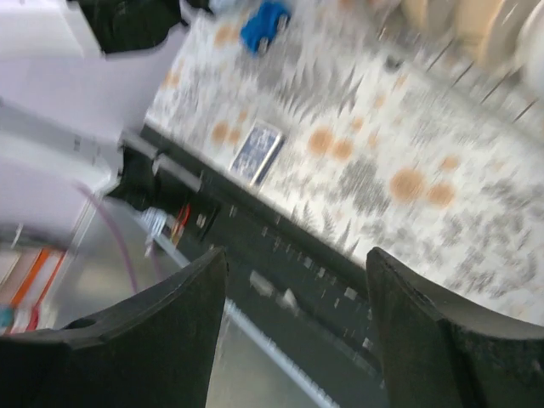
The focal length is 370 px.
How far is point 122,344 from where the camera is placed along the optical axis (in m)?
0.063

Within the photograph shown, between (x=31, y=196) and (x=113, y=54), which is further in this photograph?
(x=31, y=196)

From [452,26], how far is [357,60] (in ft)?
0.567

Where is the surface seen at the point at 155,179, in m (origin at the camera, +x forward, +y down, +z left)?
(0.588, -0.038, 0.181)

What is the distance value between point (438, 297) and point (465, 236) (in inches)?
13.00

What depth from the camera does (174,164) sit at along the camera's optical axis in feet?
2.365

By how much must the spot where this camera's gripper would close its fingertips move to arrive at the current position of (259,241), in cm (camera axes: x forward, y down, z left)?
(39.1, 3.5, 2.7)

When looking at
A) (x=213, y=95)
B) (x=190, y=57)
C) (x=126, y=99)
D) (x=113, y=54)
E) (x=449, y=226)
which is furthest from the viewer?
(x=126, y=99)

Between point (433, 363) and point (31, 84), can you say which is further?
point (31, 84)

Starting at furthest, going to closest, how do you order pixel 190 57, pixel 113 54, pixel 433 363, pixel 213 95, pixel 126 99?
pixel 126 99
pixel 190 57
pixel 213 95
pixel 113 54
pixel 433 363

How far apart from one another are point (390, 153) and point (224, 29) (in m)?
0.463

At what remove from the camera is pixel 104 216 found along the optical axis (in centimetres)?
82.7

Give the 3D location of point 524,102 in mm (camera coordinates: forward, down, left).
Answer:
(370, -108, -269)

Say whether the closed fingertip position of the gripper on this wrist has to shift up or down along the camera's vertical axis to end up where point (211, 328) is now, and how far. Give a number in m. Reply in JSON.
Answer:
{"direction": "down", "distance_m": 0.021}

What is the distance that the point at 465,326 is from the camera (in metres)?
0.065

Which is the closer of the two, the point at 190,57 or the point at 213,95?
the point at 213,95

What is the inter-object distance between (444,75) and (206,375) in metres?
0.446

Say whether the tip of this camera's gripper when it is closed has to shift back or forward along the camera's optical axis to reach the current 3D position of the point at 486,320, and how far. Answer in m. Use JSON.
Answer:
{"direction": "back", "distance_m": 0.078}

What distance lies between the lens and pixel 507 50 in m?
0.309

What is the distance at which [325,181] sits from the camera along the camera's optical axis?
498 millimetres

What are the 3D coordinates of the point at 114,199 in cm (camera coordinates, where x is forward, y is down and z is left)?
(55.7, -0.7, 23.1)

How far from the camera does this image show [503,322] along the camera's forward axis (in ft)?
0.227

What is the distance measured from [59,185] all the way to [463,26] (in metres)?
0.817

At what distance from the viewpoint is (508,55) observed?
314mm

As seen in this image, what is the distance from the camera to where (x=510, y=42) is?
0.991 ft

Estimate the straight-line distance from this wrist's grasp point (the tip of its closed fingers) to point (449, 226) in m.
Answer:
0.301

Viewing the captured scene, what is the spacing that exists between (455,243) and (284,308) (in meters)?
0.229
